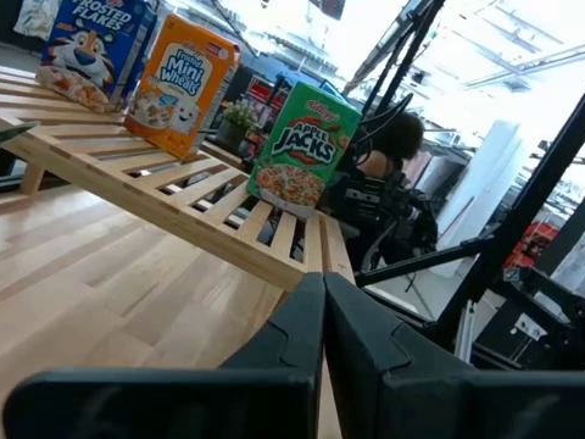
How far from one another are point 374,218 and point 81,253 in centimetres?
40.2

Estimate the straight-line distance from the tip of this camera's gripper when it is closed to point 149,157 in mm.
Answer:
289

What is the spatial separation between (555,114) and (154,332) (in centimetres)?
514.3

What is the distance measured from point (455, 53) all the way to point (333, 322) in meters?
5.287

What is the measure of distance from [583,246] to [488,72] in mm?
2482

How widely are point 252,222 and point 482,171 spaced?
513.7 centimetres

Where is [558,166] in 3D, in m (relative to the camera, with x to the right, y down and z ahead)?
(0.462, -0.092, 0.682)

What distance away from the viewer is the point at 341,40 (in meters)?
4.750

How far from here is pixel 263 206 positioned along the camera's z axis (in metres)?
0.385

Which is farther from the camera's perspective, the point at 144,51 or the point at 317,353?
the point at 144,51

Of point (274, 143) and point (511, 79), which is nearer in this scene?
point (274, 143)

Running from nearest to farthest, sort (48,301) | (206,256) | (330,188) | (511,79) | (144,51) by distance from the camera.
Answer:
(48,301)
(144,51)
(330,188)
(206,256)
(511,79)

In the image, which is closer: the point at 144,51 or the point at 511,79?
the point at 144,51

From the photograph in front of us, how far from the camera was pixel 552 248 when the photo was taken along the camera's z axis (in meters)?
3.502

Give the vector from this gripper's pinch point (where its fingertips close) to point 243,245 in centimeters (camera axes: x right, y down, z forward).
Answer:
(-4.3, -0.2, 16.0)

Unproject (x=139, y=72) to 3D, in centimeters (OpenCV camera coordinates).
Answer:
(-17.5, -16.7, 44.8)

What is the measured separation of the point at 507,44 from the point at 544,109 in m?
0.889

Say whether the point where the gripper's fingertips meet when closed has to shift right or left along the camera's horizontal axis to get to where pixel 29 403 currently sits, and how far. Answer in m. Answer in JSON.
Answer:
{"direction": "left", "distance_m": 0.033}

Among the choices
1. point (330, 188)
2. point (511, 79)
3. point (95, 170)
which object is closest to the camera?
point (95, 170)

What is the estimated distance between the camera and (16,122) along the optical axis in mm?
264

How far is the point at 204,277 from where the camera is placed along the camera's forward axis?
1.898 feet

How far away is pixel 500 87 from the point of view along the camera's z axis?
184.41 inches

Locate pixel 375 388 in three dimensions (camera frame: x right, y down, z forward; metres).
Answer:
(0.013, 0.027, 0.062)

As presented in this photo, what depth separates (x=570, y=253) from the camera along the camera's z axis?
3.225m

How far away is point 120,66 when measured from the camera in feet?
1.336

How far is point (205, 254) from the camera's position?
0.655m

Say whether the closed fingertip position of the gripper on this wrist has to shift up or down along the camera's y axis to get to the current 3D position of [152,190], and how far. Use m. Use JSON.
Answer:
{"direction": "up", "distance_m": 0.040}
